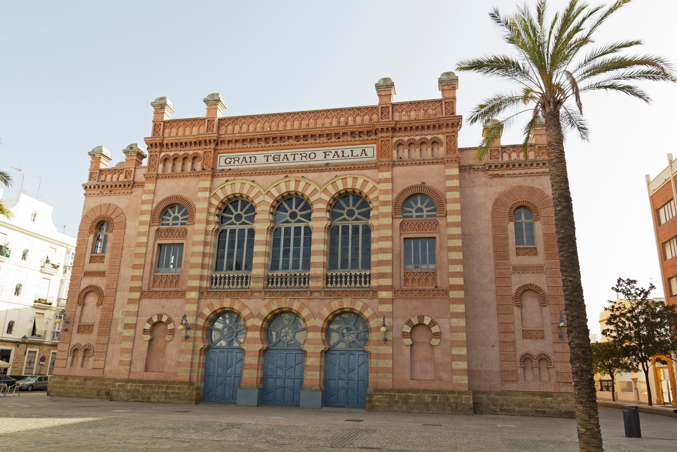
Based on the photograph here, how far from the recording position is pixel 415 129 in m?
24.2

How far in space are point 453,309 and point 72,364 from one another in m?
18.9

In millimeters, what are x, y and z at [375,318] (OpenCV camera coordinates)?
(1628, 4042, 21938)

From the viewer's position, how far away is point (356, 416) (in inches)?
741

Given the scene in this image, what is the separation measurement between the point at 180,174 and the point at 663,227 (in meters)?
33.0

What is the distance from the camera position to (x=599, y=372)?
145ft

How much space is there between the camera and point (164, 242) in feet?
82.3

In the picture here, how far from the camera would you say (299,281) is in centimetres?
2320

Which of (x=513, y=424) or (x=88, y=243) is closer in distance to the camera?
(x=513, y=424)

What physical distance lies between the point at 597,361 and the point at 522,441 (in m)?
33.0

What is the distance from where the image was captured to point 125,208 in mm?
27000

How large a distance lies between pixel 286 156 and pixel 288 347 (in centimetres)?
936

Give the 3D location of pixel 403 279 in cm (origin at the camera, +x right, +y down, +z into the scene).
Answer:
(288, 236, 2239)

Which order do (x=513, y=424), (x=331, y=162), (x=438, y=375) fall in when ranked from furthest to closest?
(x=331, y=162)
(x=438, y=375)
(x=513, y=424)

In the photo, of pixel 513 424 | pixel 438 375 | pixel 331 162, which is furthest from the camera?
pixel 331 162

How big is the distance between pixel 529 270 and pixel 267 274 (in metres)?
11.9

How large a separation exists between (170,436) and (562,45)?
50.8 feet

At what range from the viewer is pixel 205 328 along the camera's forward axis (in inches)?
925

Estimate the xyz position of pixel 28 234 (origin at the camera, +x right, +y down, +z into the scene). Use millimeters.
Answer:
(-26288, 745, 42688)

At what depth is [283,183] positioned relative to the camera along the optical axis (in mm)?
24719

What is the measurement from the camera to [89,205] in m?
27.6

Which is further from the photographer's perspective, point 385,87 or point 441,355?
point 385,87
